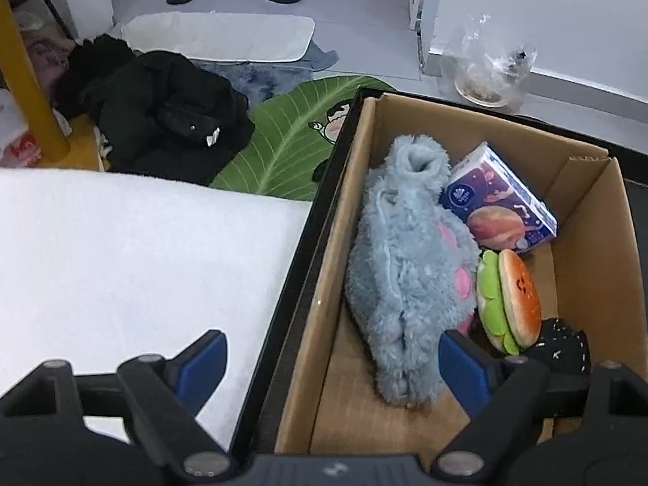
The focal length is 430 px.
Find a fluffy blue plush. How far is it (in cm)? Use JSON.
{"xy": [404, 266], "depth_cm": 19.3}
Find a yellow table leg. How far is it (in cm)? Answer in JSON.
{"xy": [8, 49], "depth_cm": 64.5}
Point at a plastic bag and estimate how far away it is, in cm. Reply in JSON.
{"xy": [490, 73], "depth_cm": 99.4}
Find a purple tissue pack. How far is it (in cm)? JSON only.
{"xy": [503, 200], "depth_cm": 23.5}
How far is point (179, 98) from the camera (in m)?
0.86
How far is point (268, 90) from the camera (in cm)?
110.6
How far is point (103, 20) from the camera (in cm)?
127.0
